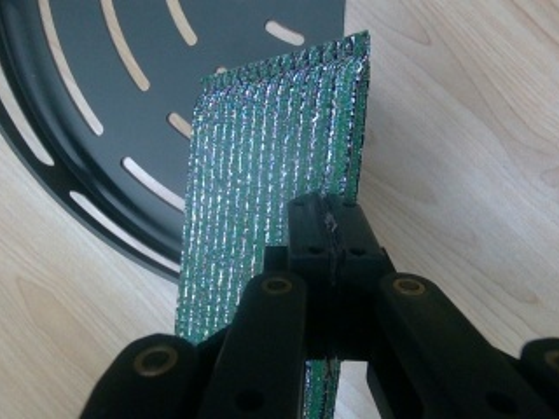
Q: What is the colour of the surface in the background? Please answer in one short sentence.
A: The surface is a light beige with a wood grain.
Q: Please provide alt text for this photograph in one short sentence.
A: A black robotic gripper holds a shiny striped scouring pad beside a dark slotted pan on a wooden surface.
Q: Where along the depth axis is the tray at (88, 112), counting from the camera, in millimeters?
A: 238 mm
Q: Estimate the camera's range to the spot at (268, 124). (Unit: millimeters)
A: 148 mm
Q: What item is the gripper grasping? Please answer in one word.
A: Sponge
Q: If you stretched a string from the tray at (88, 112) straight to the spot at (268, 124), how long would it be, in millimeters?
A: 149 mm
